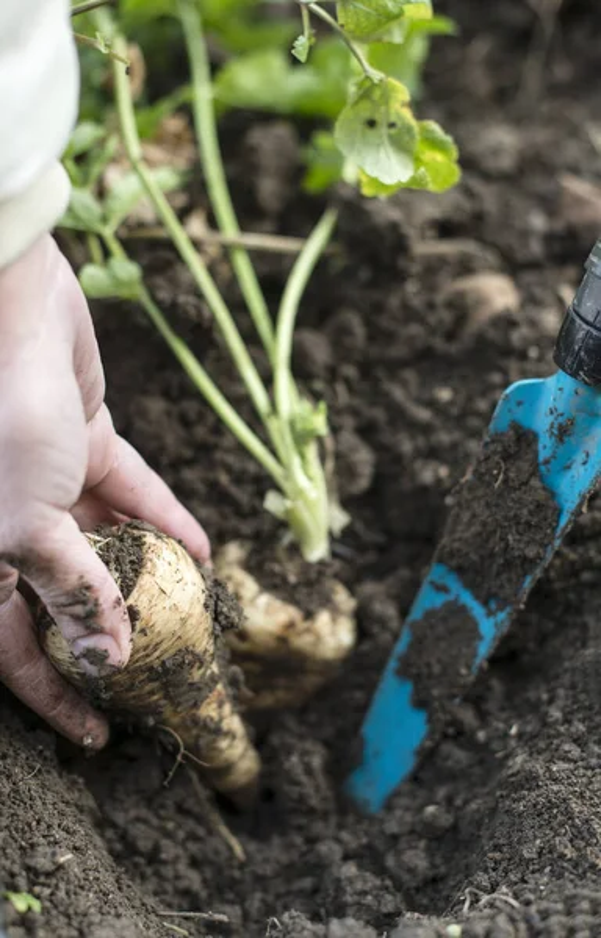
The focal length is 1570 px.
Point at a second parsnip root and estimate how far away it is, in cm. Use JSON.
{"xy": [284, 637], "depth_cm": 75.1}
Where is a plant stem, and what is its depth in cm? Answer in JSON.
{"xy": [188, 249], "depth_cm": 79.3}
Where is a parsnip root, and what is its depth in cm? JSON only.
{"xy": [169, 662], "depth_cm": 66.9}
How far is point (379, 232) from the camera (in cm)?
86.1
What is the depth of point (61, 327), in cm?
56.5
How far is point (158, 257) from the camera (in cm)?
82.8
